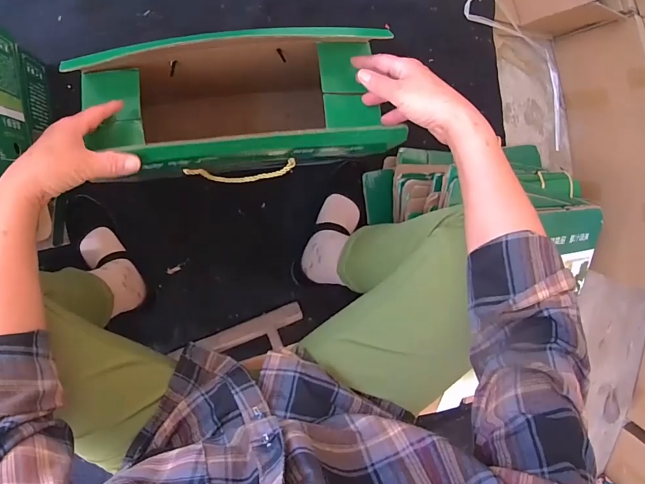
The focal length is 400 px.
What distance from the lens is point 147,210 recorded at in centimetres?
66.4

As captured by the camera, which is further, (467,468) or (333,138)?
(333,138)

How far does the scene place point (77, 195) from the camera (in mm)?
606

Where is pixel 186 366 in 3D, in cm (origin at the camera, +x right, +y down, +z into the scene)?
(-15.7, 14.9, 43.5)

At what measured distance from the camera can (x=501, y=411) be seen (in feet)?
0.821

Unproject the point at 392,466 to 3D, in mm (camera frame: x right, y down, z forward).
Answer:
(57, 149, 238)

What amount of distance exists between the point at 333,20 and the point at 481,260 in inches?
22.13

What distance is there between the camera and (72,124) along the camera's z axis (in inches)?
11.55

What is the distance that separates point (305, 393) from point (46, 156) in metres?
0.331

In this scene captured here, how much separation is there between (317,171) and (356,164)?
7.2cm

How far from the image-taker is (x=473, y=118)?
1.099 feet

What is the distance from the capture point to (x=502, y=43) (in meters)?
0.785

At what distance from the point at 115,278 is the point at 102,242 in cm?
9.3

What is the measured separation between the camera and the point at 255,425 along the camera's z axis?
29.0 cm

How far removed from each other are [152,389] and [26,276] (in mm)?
202

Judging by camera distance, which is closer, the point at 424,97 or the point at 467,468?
the point at 467,468

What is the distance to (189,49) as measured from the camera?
0.418 m

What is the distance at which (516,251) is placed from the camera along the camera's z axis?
30.9 cm

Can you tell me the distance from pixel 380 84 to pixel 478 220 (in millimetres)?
160

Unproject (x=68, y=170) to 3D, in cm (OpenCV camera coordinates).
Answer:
(-20.7, -6.3, 27.9)
